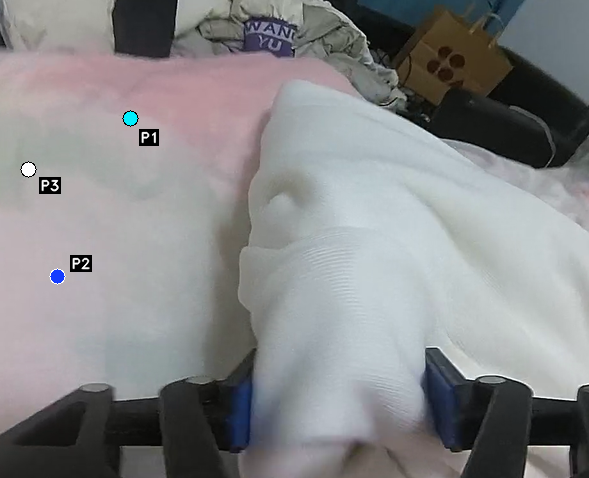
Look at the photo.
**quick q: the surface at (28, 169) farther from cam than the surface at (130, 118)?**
no

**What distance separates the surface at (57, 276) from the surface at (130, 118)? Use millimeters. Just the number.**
142

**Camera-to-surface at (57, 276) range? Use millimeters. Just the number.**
208

